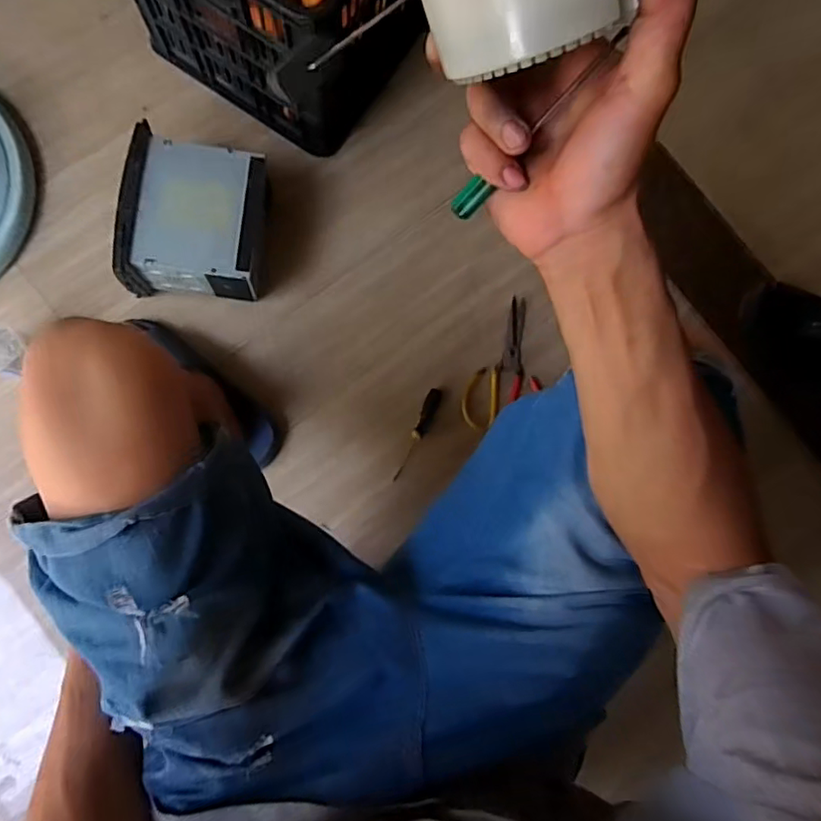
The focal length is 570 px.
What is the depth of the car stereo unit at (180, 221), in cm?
80.5
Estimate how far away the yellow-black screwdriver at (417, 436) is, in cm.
85.8
